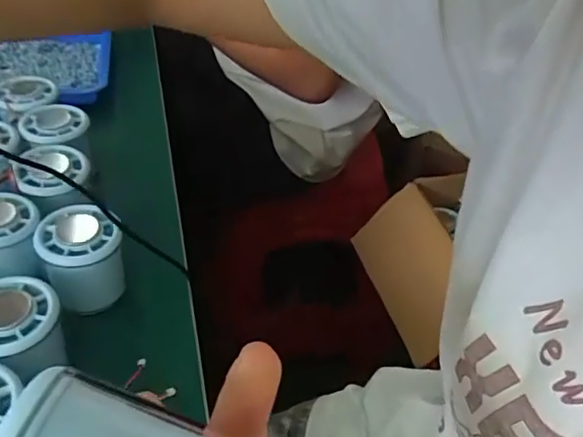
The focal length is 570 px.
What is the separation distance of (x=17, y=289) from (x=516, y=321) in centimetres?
27.7

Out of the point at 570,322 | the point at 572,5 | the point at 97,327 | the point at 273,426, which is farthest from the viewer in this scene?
the point at 273,426

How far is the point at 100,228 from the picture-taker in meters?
0.380

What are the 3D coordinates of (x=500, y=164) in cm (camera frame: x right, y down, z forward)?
(9.0, -2.3, 25.2)

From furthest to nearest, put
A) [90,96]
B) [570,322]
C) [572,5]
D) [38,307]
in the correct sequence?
1. [90,96]
2. [38,307]
3. [570,322]
4. [572,5]

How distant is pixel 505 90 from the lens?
0.766 feet

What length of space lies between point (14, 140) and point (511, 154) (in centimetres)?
38.6

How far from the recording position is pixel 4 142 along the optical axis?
0.453 m

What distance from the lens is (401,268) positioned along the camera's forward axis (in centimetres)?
72.0

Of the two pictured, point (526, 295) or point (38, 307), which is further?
point (38, 307)

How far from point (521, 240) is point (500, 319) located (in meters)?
0.038

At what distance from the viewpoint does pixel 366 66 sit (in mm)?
275

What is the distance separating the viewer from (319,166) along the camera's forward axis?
2.821 ft

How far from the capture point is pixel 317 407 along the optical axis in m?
0.503

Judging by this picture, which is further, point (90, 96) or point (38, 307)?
point (90, 96)

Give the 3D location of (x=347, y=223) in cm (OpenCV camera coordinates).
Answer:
(9.4, 0.8, 98.0)

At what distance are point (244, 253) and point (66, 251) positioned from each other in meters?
0.487

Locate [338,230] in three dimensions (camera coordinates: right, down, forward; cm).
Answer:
(8.0, 2.1, 98.4)

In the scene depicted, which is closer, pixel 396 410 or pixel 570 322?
pixel 570 322

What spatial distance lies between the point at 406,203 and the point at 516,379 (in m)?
0.443

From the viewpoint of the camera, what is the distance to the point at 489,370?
26.8cm

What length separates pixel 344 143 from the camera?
0.849m

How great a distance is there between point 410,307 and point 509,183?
50.6cm
